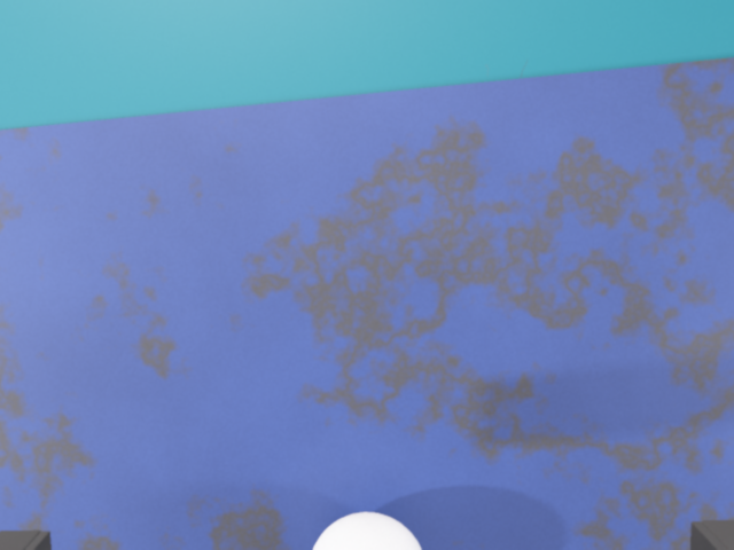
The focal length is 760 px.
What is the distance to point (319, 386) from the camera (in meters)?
0.18

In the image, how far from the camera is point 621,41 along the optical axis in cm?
17.5

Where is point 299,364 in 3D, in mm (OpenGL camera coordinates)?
(-16, -21, -179)

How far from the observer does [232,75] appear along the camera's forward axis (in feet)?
0.57

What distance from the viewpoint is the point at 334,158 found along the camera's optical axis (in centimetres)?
17.4

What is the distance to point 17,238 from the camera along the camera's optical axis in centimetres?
17.5

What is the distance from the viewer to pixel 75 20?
17.2cm

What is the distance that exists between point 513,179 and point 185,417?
9.5 cm

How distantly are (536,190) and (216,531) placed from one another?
0.11 meters

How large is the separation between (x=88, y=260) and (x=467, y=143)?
92mm

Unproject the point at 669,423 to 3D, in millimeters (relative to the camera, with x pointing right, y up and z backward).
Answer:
(71, -35, -182)

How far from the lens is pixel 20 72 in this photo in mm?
173

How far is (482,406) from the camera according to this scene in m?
0.18

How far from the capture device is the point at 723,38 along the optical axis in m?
0.17

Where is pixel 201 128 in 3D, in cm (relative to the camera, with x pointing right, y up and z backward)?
(-3.8, 3.3, -17.3)

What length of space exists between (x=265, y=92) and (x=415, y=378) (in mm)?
75

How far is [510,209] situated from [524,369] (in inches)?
1.48
